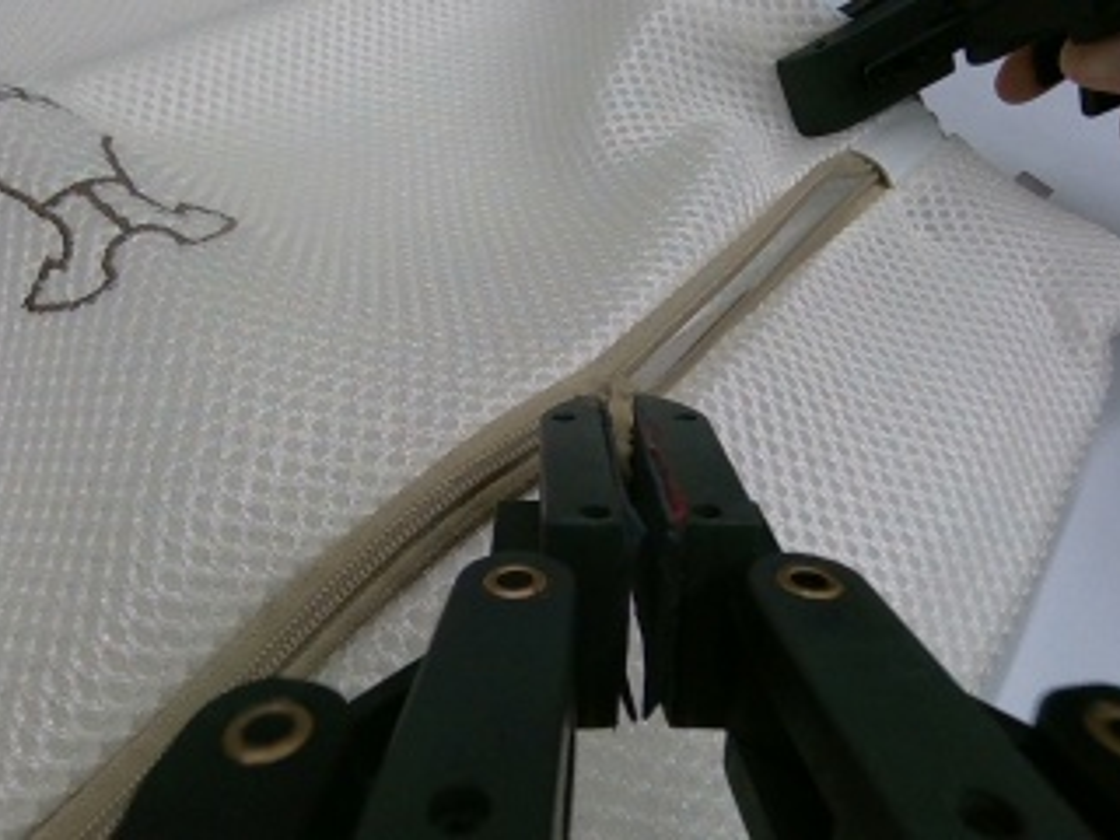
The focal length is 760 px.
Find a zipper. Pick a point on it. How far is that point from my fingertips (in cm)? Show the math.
Where the fingertips would meet: at (607, 470), depth ~ 11.4 cm
Zipper: at (442, 509), depth ~ 12.1 cm
Ahead = object depth - fingertip depth = 12.1 - 11.4 = 0.7 cm
Right of the fingertips ~ -2.5 cm
Down from the fingertips ~ 0.7 cm
Total distance = sqrt(ahead**2 + right**2 + down**2) = sqrt(0.7**2 + (-2.5)**2 + 0.7**2) = 2.7 cm
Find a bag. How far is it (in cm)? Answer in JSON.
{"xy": [236, 246], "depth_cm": 18.3}
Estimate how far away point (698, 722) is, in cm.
7.7
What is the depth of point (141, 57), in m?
0.22
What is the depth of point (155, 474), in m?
0.13
